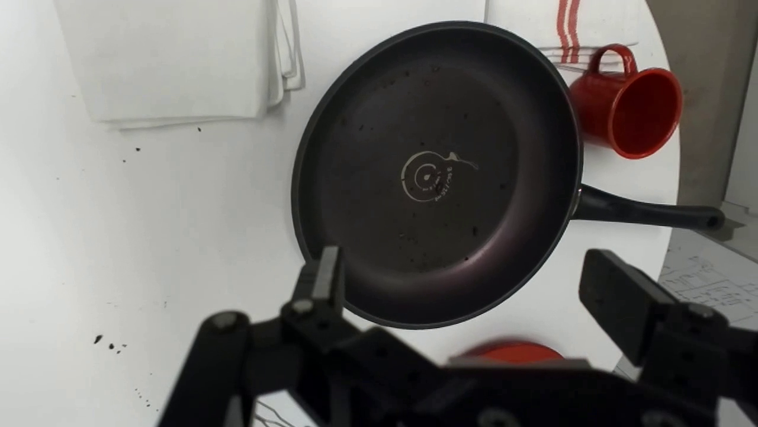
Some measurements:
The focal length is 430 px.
Input: Distance, the folded white towel at (172,59) to the red mug at (628,112), in inches? Just the number.
Output: 18.2
Input: Say the depth of the red mug at (628,112). (in inches) Just the number.
Output: 18.9
Input: 7 inches wide hole, the red mug at (628,112) pass or not
Output: Yes
Input: how far away is the red-striped towel at (568,29) from the camera in this shot
(in inches) Just the number.
Output: 18.3
